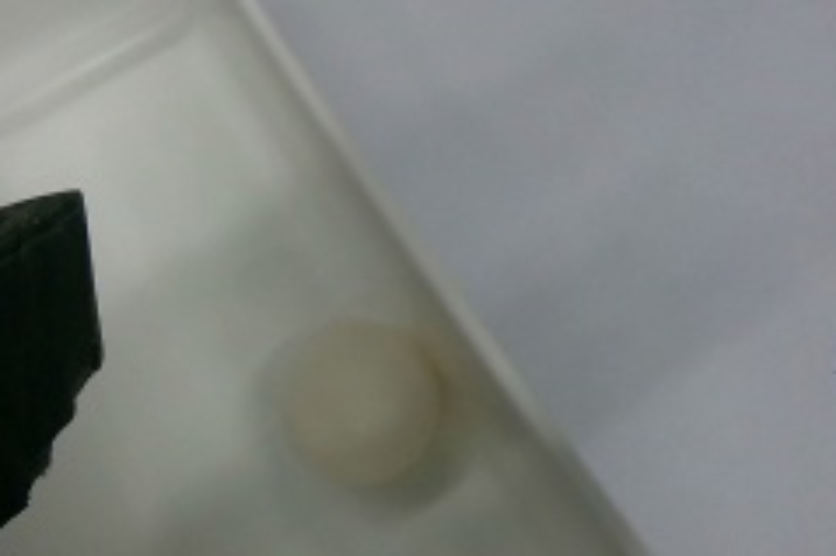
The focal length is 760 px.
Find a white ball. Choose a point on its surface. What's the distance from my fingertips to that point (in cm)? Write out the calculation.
Where the fingertips would meet: pixel (463, 246), depth ≈ 11.4 cm
White ball: pixel (358, 396), depth ≈ 21.2 cm
Ahead = object depth - fingertip depth = 21.2 - 11.4 = 9.8 cm
Right of the fingertips ≈ -2.1 cm
Down from the fingertips ≈ 4.9 cm
Straight-line distance = sqrt(ahead^2 + right^2 + down^2) = sqrt(9.8^2 + (-2.1)^2 + 4.9^2) = 11.2 cm
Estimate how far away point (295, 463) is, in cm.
20.8
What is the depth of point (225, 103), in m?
0.251
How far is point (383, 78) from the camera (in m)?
0.252
